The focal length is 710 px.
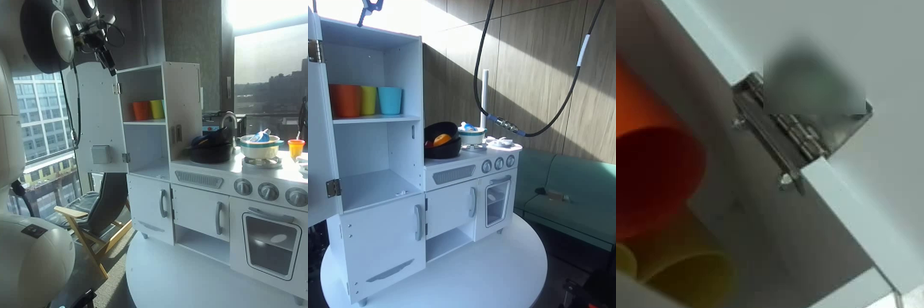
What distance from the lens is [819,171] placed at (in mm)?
240

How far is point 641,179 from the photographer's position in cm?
37.5

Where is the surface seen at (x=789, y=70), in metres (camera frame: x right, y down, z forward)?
(0.006, -0.030, 0.260)

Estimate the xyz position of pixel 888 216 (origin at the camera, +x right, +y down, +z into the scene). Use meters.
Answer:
(0.036, 0.019, 0.228)

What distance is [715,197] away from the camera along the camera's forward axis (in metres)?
0.41

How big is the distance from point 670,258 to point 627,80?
0.11 metres

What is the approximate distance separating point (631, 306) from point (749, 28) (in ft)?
0.63

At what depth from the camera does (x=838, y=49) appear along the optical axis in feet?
0.83

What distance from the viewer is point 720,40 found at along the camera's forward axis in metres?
0.28

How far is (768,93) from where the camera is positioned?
26.0cm

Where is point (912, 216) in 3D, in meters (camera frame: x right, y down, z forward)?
(0.042, 0.019, 0.225)

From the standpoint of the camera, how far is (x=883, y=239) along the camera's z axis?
0.22 metres

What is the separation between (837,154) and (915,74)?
3.6 centimetres

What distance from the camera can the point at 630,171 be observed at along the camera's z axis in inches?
14.79

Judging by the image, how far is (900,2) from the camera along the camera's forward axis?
0.814ft
